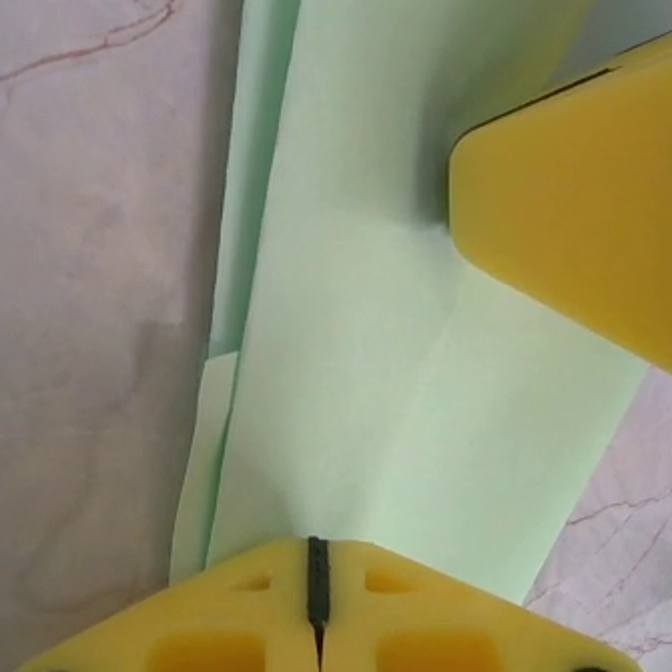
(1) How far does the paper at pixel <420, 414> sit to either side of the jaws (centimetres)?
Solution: Probably 1.4 centimetres to the right.
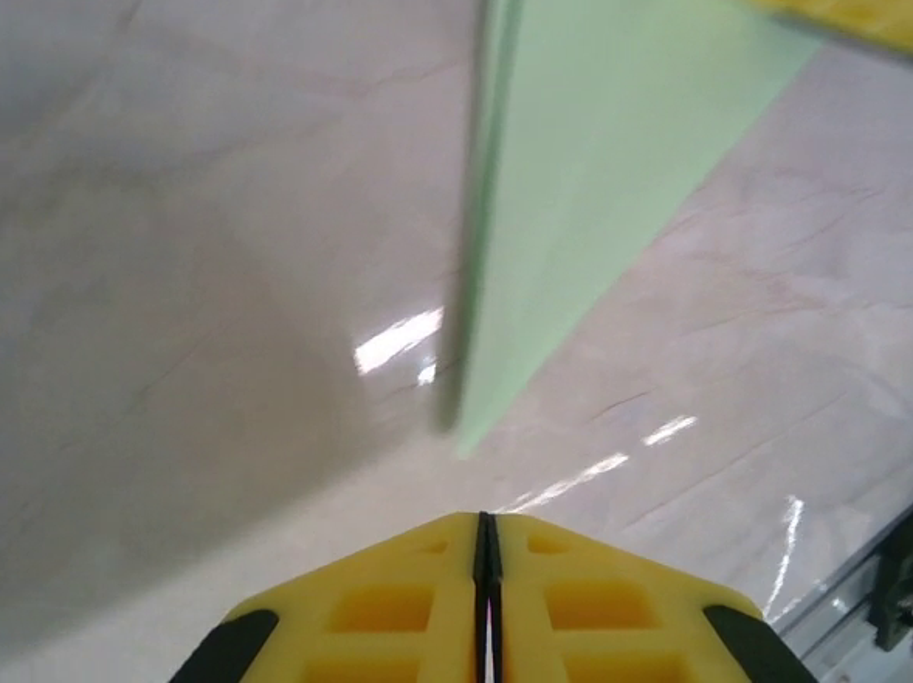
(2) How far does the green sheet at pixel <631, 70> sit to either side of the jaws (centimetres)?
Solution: Probably 2.7 centimetres to the right.
